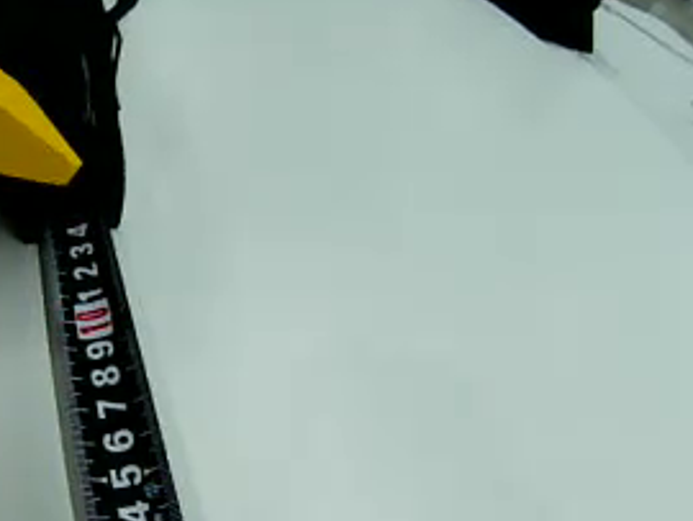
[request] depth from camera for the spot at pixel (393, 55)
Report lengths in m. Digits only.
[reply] 0.294
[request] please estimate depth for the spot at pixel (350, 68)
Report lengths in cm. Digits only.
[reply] 27.3
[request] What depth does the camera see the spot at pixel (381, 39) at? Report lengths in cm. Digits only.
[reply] 30.4
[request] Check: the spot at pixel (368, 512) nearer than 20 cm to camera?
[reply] Yep.
